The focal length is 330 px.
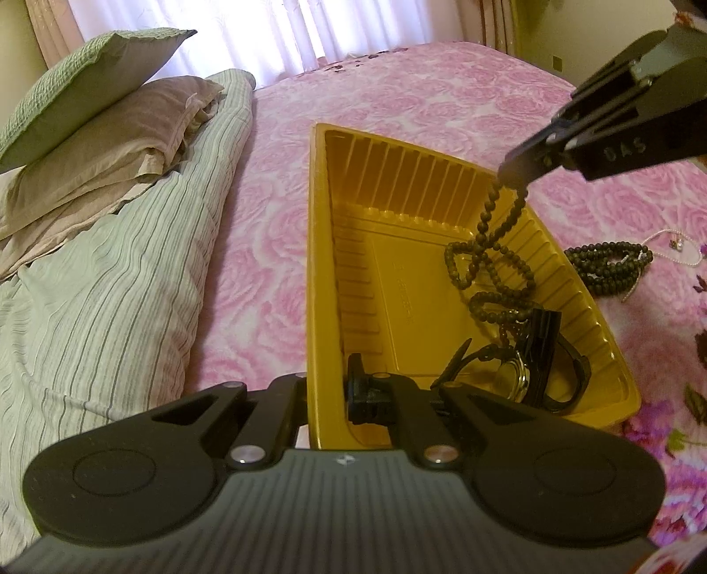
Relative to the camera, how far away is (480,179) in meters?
0.29

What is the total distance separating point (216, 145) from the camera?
494 millimetres

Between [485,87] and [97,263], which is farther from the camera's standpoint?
[485,87]

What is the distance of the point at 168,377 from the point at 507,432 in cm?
25.4

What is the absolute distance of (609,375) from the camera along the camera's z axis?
0.495 feet

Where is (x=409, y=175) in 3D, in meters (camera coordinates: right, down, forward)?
(0.058, -0.095, 0.285)

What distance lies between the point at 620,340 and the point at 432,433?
9.63 inches

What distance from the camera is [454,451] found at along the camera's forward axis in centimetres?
5.9

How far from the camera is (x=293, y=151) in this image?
1.871 feet

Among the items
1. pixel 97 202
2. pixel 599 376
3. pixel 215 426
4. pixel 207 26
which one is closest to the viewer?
pixel 215 426

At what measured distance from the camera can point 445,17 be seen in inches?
51.65

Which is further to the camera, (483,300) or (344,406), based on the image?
(483,300)

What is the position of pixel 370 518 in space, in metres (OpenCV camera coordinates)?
(0.004, 0.038, 0.042)

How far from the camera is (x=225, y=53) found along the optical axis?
1344 millimetres

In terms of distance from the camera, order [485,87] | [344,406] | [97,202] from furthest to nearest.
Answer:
[485,87], [97,202], [344,406]

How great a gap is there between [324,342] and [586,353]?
7.14 inches

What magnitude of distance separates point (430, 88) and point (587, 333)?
69.9cm

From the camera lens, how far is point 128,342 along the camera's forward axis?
21.6 cm

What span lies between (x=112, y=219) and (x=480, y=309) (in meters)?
0.46

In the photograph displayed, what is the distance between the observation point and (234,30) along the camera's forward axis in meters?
1.26

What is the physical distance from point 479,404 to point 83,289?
33.7 centimetres

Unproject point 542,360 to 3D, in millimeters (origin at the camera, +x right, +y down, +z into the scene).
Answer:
(118, 48, 167)
